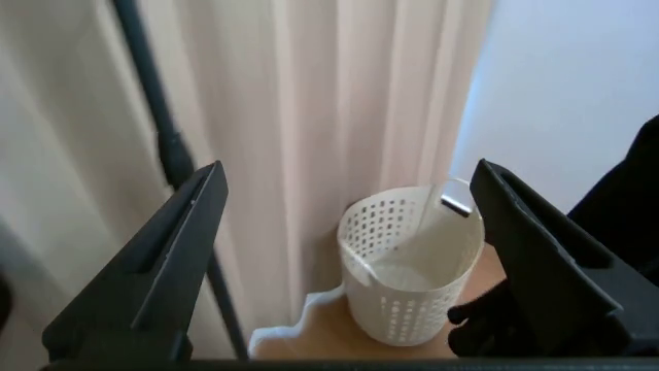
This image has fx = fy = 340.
| measured distance the point at x=124, y=32 to the point at x=56, y=47 (inches) | 10 |
| measured distance the point at x=295, y=135 to the point at x=484, y=137 (inches) | 30 |
| measured distance the point at x=573, y=93 to the point at x=321, y=51 (inches) | 29 |
| the point at x=56, y=47 depth estimate (inches) | 17 |
| depth of the point at x=321, y=51 (inches) | 27 |
| the point at x=122, y=188 camera range (inches) | 22 |
| the point at x=484, y=137 camera range (inches) | 46 |
